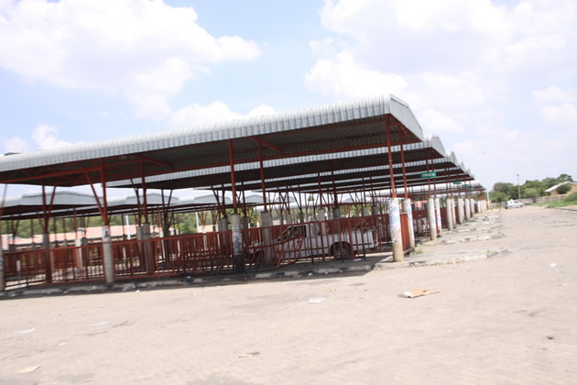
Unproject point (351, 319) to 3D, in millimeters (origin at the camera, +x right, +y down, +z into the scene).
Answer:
(1033, 2088, 7465)

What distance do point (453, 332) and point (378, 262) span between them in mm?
8389

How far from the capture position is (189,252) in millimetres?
15773

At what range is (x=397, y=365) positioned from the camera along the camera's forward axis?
16.7ft

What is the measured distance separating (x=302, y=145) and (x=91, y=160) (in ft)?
27.7

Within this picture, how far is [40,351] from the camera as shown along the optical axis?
302 inches

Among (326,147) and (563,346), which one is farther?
(326,147)

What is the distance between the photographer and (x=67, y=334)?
351 inches

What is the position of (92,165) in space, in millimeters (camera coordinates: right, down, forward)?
(-8132, -1124, 18859)

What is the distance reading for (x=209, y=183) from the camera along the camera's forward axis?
28391 mm

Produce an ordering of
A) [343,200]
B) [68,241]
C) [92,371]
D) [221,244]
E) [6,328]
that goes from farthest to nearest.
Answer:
[343,200], [68,241], [221,244], [6,328], [92,371]

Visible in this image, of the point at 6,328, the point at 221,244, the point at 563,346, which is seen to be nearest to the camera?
the point at 563,346

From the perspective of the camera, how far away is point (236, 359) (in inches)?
235

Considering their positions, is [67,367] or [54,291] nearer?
[67,367]

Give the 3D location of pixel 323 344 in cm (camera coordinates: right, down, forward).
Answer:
(48, 207, 620)

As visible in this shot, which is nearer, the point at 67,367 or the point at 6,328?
the point at 67,367

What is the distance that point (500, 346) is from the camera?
5316 millimetres

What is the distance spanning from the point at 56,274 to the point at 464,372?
1680 cm

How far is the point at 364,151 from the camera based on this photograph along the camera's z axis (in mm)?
21125

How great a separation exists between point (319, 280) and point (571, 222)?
64.5ft

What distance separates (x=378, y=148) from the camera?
69.1ft

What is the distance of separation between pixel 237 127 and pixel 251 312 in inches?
252

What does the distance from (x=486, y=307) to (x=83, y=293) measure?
13.2 meters
